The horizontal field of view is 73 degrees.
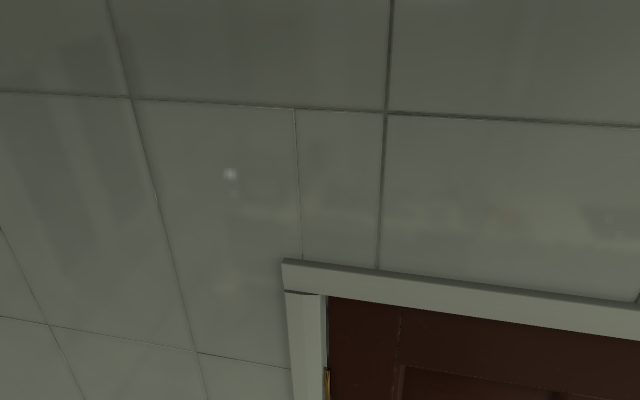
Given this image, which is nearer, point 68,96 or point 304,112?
point 304,112

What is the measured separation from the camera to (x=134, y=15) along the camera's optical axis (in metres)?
0.466

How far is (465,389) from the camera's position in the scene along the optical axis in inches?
26.13

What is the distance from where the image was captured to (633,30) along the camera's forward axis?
0.373 meters

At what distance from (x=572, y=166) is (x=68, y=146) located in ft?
2.006

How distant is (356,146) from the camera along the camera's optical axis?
0.487 m

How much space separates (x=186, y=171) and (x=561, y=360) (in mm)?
556

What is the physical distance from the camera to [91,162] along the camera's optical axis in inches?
23.09

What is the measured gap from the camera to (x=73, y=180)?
2.005 ft

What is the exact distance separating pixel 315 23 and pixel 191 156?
0.229 m

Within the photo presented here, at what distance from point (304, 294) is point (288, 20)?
0.356m

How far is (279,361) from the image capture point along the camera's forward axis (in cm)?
71.6

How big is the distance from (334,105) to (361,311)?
304 mm

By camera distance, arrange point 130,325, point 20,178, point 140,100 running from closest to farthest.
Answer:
point 140,100
point 20,178
point 130,325

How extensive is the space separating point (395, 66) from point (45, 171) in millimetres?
506

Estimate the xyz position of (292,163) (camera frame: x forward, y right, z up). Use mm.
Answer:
(517, -33, 43)

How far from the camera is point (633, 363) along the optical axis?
21.98 inches

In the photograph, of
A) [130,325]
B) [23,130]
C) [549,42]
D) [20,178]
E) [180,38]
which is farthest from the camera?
[130,325]

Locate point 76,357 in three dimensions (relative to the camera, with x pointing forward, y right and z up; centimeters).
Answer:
(85.5, -47.9, -31.0)

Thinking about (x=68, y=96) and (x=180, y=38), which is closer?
(x=180, y=38)

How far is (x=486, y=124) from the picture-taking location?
0.442 m

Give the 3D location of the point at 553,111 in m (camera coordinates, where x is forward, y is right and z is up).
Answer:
(0.421, 0.226, 0.086)

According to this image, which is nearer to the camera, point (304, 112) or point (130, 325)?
point (304, 112)
